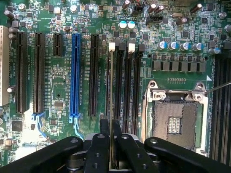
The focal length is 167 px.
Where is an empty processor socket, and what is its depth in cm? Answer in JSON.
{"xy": [177, 118], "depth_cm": 19.0}
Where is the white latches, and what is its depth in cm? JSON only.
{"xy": [111, 46], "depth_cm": 17.2}
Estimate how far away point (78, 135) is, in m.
0.193
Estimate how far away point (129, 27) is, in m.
0.180
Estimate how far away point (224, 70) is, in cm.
18.8
